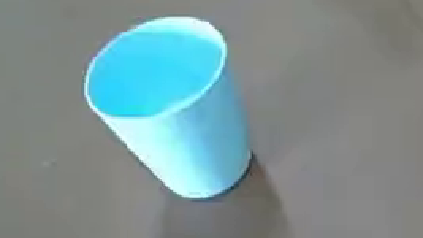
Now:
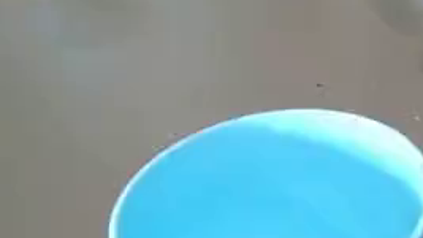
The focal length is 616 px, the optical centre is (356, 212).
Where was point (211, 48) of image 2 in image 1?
out of view
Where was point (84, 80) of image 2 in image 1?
out of view
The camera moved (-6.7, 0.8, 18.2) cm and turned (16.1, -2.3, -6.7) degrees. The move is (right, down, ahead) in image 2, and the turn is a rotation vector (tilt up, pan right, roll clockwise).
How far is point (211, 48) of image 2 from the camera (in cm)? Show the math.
Match in image 1: out of view, so can't triangulate
Estimated depth ≈ 41.5 cm
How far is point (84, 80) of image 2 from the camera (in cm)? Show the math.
Match in image 1: out of view, so can't triangulate
Estimated depth ≈ 39.4 cm
